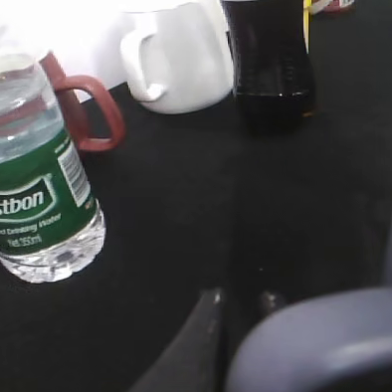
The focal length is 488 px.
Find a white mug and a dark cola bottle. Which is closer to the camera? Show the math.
White mug: at (179, 55), depth ≈ 39.9 cm
Dark cola bottle: at (267, 44), depth ≈ 33.2 cm
Depths: 33.2 < 39.9
Answer: dark cola bottle
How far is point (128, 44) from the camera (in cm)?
37.4
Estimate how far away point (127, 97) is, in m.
0.468
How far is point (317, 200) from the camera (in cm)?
28.6
